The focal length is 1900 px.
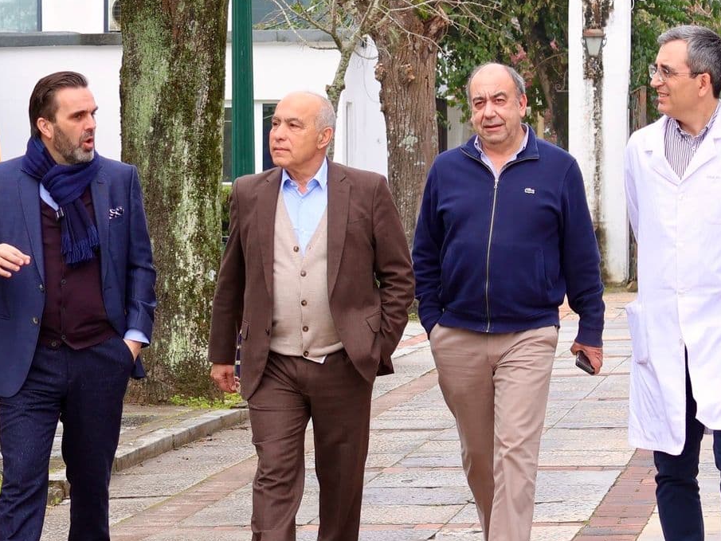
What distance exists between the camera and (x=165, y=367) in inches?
502

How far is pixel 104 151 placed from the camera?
95.8 ft

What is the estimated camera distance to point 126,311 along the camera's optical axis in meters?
6.20

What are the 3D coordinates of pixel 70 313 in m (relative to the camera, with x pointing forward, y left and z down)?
(6.07, 0.91, 0.14)

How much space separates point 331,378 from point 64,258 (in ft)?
3.07

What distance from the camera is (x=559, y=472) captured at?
9565 millimetres

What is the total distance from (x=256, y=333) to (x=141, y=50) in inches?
259

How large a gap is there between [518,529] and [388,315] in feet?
2.71

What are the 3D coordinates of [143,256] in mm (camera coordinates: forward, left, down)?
(6249, 704, -47)

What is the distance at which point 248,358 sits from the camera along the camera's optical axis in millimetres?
6233

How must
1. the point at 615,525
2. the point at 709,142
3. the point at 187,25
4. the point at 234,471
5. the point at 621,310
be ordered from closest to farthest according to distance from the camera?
the point at 709,142, the point at 615,525, the point at 234,471, the point at 187,25, the point at 621,310

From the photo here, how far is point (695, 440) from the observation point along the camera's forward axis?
5774 mm

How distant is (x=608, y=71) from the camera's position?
2413 centimetres

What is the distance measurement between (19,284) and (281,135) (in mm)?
965

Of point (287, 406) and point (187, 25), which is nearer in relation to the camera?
point (287, 406)

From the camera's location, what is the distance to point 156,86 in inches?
491

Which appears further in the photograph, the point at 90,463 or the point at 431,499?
the point at 431,499

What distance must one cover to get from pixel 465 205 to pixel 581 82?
18.1 m

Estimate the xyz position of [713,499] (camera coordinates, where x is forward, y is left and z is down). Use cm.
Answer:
(852, -159, 103)

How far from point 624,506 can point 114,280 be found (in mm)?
3161

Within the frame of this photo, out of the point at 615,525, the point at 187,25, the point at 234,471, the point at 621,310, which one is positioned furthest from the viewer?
the point at 621,310

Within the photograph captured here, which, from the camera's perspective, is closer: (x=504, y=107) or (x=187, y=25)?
(x=504, y=107)

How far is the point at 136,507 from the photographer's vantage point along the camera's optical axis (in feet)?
30.2
